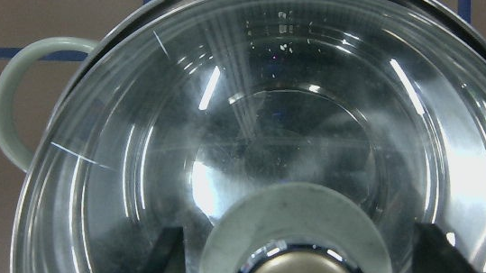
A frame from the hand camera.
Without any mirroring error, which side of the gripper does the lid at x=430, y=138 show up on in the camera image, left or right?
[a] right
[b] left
a
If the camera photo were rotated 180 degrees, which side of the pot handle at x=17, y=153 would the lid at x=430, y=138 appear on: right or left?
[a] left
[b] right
a
